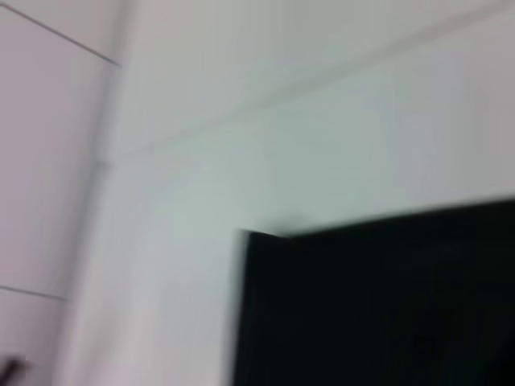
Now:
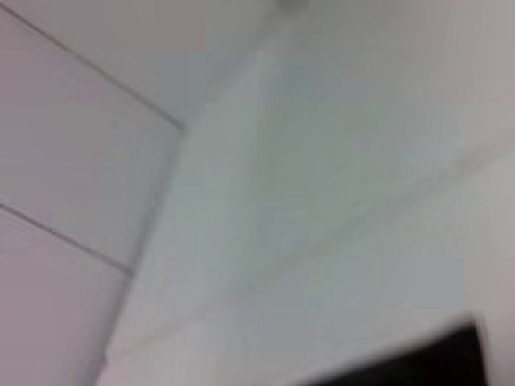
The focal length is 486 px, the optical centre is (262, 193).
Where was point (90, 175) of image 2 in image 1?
out of view
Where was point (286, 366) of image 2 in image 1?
[346, 196]
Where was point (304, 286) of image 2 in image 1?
[368, 105]
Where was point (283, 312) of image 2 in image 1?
[337, 133]
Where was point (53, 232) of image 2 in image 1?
[12, 13]
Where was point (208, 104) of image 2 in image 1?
out of view
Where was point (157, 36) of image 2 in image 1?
out of view
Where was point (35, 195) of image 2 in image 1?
out of view
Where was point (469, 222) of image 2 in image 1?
out of view
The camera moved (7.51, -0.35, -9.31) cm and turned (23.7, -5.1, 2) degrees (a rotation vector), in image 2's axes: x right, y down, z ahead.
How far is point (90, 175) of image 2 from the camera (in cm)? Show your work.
In image 1: out of view, so can't triangulate
Depth by eye ≈ 98.0 cm
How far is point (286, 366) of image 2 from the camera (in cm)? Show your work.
In image 1: (346, 196)
Lens distortion: small
Corrected for the turn = (346, 196) rotated by (-23.7, 5.1, -2) degrees = (406, 408)
Parallax in x = 406 − 286 = 120 px
Pixels from centre = 406 − 262 = 144 px
Depth = (focal length × move right − pixels from centre × move ahead) / parallax = (486 × 7.51 − 144 × (-9.31)) / 120 = (3649.86 − (-1340.64)) / 120 = 4990.5 / 120 = 41.6 cm
